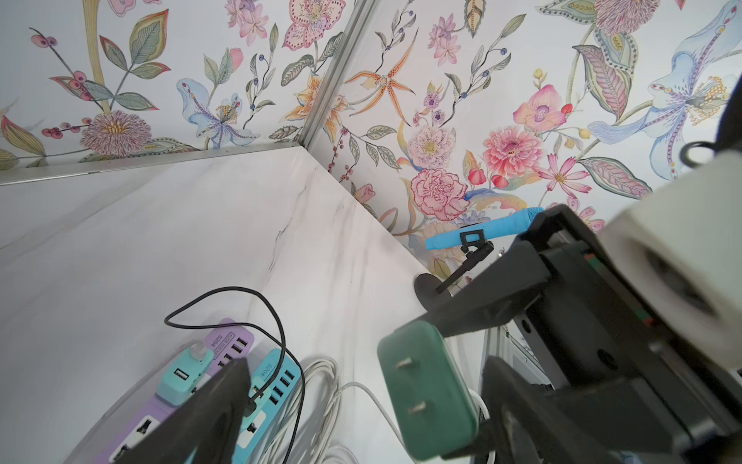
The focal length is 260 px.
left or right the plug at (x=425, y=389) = right
